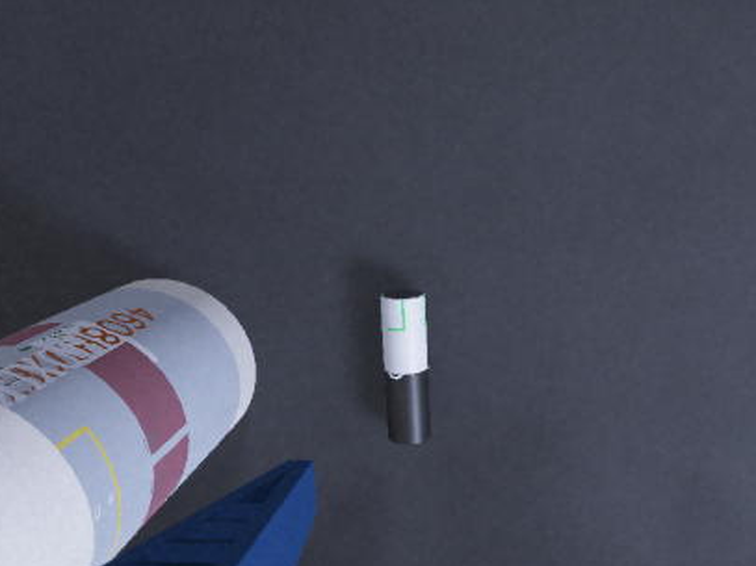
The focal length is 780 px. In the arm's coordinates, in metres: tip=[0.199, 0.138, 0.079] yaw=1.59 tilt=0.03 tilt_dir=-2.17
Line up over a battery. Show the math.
Battery: at (405, 366)
Where the gripper would land: (544, 326)
Offset right in the image ≈ -0.044 m
Offset up in the image ≈ -0.010 m
Image right, in the arm's axes = (cos(yaw), sin(yaw)) = (cos(1.59), sin(1.59)) = (-0.019, 1.000)
Image up, in the arm's axes = (-sin(yaw), cos(yaw)) = (-1.000, -0.019)
Move = offset right × image right + offset up × image up = -0.044 × (-0.019, 1.000) + (-0.010) × (-1.000, -0.019) = (0.011, -0.044) m
Goal = tip + move = (0.199, 0.138) + (0.011, -0.044) = (0.210, 0.094) m
Distance to move = √(0.011² + (-0.044)²) = 0.045 m
Lined up before the move (within 0.02 m)? 0.045 ≥ 0.02, so no
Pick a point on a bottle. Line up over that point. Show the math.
Bottle: at (54, 451)
Where the gripper would land: (544, 326)
Offset right in the image ≈ -0.104 m
Offset up in the image ≈ 0.000 m
Image right, in the arm's axes = (cos(yaw), sin(yaw)) = (cos(1.59), sin(1.59)) = (-0.019, 1.000)
Image up, in the arm's axes = (-sin(yaw), cos(yaw)) = (-1.000, -0.019)
Move = offset right × image right + offset up × image up = -0.104 × (-0.019, 1.000) + 0.000 × (-1.000, -0.019) = (0.002, -0.104) m
Goal = tip + move = (0.199, 0.138) + (0.002, -0.104) = (0.201, 0.034) m
Distance to move = √(0.002² + (-0.104)²) = 0.104 m
Lined up before the move (within 0.02 m)? 0.104 ≥ 0.02, so no
